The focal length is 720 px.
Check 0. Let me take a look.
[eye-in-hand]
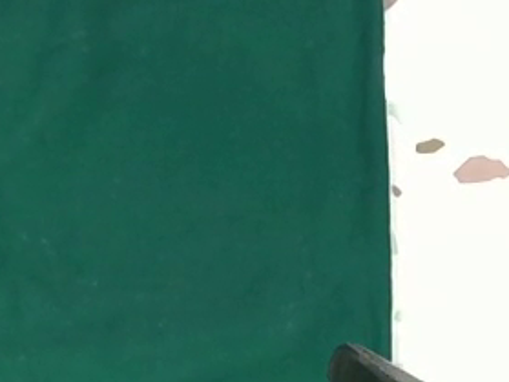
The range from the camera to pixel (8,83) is 28.0 centimeters.
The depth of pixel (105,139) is 28.9 centimeters.
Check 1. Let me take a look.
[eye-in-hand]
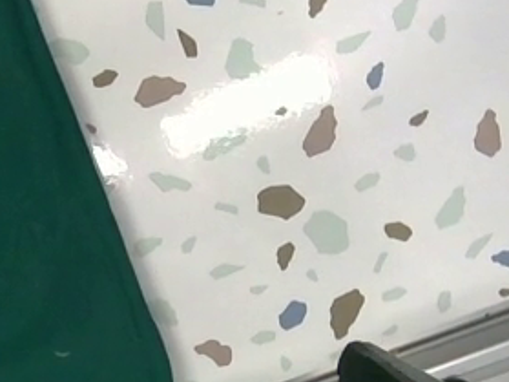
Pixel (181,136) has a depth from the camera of 30.8 centimeters.
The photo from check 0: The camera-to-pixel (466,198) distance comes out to 29.8 centimeters.
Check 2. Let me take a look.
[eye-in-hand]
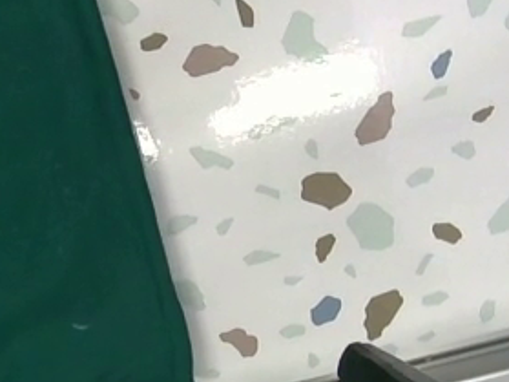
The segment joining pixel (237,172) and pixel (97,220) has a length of 6.2 centimeters.
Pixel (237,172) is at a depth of 30.5 centimeters.
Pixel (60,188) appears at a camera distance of 29.1 centimeters.
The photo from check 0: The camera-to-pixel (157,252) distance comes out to 30.9 centimeters.
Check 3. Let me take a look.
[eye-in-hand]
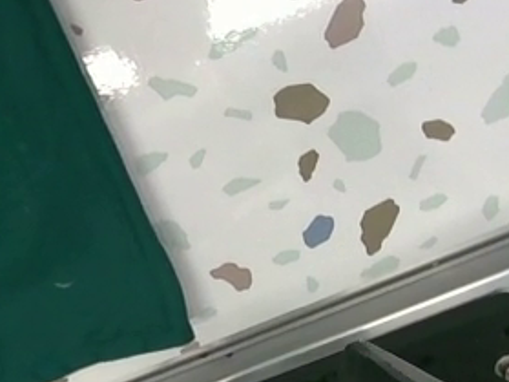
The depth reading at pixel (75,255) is 29.2 centimeters.
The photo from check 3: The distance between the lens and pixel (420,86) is 29.6 centimeters.
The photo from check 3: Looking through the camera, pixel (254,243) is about 31.2 centimeters away.
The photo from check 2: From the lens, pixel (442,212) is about 32.3 centimeters away.
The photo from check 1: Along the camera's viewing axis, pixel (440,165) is 33.8 centimeters out.
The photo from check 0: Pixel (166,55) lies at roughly 27.5 centimeters from the camera.
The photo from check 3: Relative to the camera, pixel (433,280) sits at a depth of 33.7 centimeters.
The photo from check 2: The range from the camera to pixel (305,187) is 31.1 centimeters.
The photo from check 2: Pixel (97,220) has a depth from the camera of 29.7 centimeters.
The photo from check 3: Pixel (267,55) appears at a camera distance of 27.8 centimeters.
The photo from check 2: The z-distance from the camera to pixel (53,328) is 31.1 centimeters.
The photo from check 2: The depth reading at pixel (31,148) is 28.5 centimeters.
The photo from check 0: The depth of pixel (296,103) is 28.2 centimeters.
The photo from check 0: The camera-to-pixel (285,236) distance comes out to 30.3 centimeters.
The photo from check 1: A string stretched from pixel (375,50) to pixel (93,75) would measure 11.6 centimeters.
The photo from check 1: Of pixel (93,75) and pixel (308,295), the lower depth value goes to pixel (93,75).
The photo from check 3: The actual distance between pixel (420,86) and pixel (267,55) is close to 6.2 centimeters.
